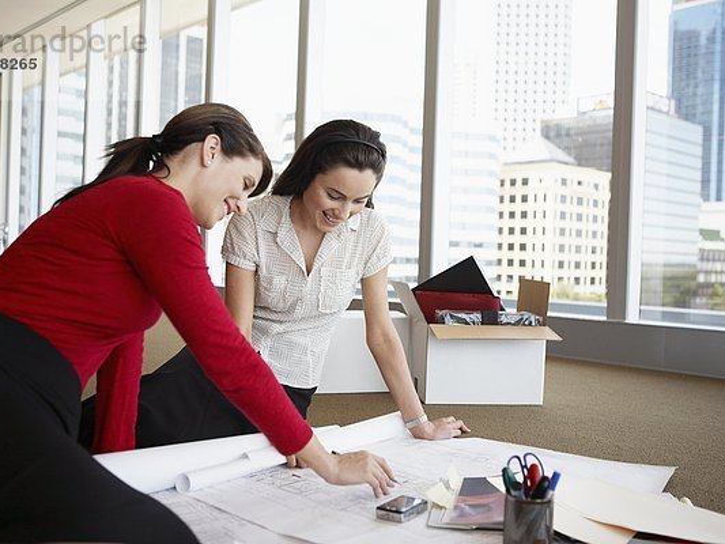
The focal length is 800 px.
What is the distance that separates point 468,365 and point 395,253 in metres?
2.57

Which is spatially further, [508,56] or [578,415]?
[508,56]

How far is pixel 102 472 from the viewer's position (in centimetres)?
100

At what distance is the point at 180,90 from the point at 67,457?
7.44 meters

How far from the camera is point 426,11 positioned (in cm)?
516

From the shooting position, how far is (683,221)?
4.02 m

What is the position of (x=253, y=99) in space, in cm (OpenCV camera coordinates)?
(-95, -149, 694)

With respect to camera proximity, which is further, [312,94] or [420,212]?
[312,94]

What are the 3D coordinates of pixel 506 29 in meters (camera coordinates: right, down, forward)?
(0.89, -1.49, 4.93)

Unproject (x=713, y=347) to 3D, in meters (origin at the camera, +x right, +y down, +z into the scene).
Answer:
(1.62, 0.35, 3.72)

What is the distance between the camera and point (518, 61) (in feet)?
16.0

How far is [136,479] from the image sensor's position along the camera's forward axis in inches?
55.4

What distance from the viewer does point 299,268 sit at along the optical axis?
2.02 m

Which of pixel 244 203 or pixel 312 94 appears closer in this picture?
pixel 244 203

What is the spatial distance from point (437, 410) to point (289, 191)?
1.14 metres

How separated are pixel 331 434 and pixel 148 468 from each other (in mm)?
459

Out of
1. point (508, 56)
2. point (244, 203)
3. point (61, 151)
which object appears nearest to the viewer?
point (244, 203)

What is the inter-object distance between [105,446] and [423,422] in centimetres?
75

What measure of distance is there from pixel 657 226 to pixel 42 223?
3.55 meters

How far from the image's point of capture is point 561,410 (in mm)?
2858

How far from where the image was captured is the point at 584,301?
440cm

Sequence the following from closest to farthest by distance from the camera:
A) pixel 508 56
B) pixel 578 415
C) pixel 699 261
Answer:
1. pixel 578 415
2. pixel 699 261
3. pixel 508 56

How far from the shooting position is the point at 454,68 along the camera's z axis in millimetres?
5099
